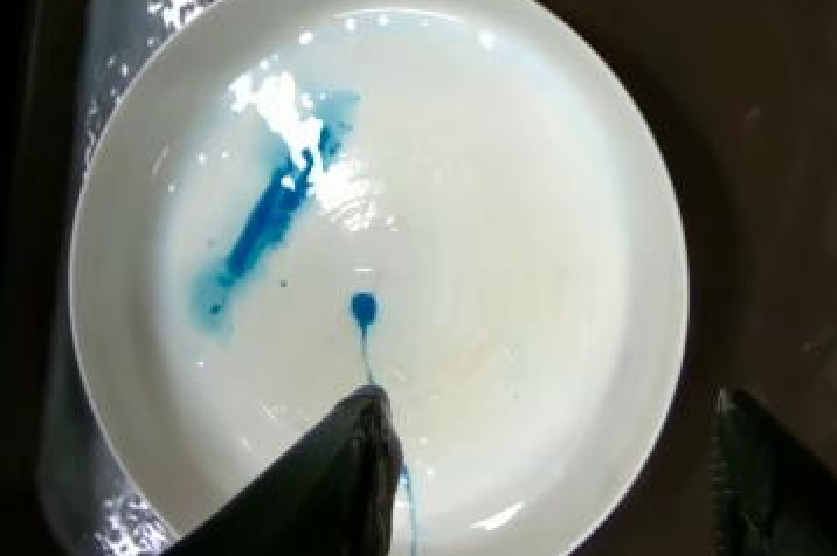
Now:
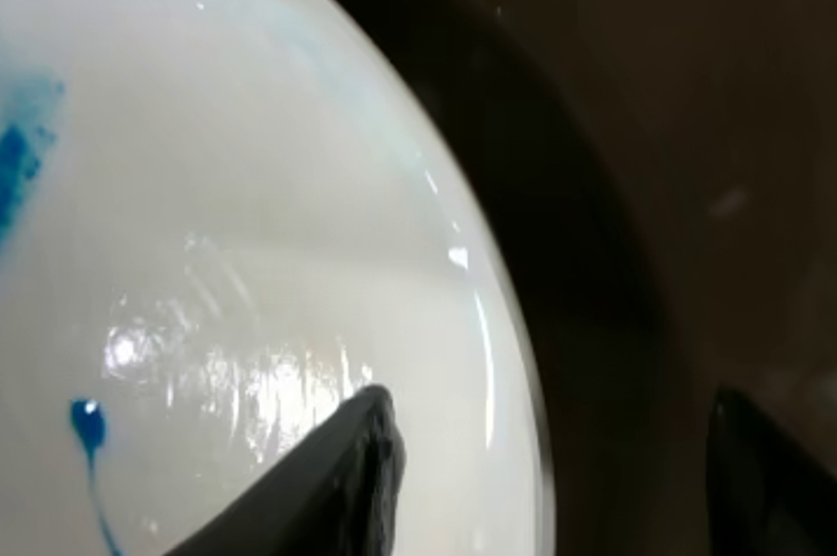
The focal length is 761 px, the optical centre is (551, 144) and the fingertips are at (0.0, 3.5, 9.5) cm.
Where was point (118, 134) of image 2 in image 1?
[396, 120]
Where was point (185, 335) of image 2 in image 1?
[437, 236]
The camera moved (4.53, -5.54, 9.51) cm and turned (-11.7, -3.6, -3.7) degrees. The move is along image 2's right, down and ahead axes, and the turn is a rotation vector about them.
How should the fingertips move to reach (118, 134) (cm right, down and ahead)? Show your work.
Same point in image 1: (396, 120)
Lens distortion: small
With the camera's turn undone = (396, 120) rotated by (11.7, 3.6, 3.7) degrees = (449, -46)
Parallax in x = 449 - 118 = 331 px
Pixels from centre = 449 - 551 = -102 px
Depth = (focal length · move right - pixels from centre · move ahead) / parallax = (761 · 4.53 - (-102) · 9.51) / 331 = (3447.33 - (-970.02)) / 331 = 4417.35 / 331 = 13.3 cm
Right of the camera = (x - centre x) · depth / focal length = (118 - 551) · 13.3 / 761 = -7.6 cm
Down from the camera = (y - centre y) · depth / focal length = (134 - 144) · 13.3 / 761 = -0.2 cm
From the fingertips = (right, down, depth) - fingertips = (-7.6, -0.2, 13.3) - (0.0, 3.5, 9.5) = (-7.6, -3.7, 3.8) cm
Is that point where the fingertips would close? no
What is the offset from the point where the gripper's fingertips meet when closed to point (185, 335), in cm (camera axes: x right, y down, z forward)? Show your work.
Same point in image 1: (437, 236)
Lens distortion: small
With the camera's turn undone = (437, 236) rotated by (11.7, 3.6, 3.7) degrees = (485, 74)
Parallax in x = 485 - 185 = 300 px
Pixels from centre = 485 - 551 = -66 px
Depth = (focal length · move right - pixels from centre · move ahead) / parallax = (761 · 4.53 - (-66) · 9.51) / 300 = (3447.33 - (-627.66)) / 300 = 4074.99 / 300 = 13.6 cm
Right of the camera = (x - centre x) · depth / focal length = (185 - 551) · 13.6 / 761 = -6.5 cm
Down from the camera = (y - centre y) · depth / focal length = (335 - 144) · 13.6 / 761 = 3.4 cm
From the fingertips = (right, down, depth) - fingertips = (-6.5, 3.4, 13.6) - (0.0, 3.5, 9.5) = (-6.5, -0.1, 4.1) cm
Is that point where the fingertips would close? no
